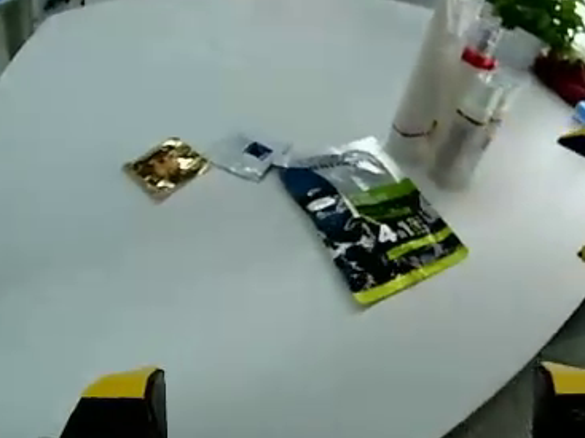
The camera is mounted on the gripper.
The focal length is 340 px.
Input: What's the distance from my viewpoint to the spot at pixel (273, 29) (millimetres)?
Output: Approximately 578 mm.
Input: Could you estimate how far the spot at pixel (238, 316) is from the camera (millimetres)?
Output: The camera is 206 mm from the spot at pixel (238, 316).
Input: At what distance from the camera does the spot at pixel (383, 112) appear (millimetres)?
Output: 404 mm or so.
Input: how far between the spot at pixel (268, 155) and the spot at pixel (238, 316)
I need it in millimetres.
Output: About 162 mm.
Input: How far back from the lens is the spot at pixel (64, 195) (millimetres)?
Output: It's about 252 mm away.
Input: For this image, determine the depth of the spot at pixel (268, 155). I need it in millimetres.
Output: The depth is 313 mm.
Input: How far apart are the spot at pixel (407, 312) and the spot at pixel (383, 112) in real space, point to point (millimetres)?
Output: It's about 277 mm.
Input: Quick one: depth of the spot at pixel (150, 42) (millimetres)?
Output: Its depth is about 489 mm.
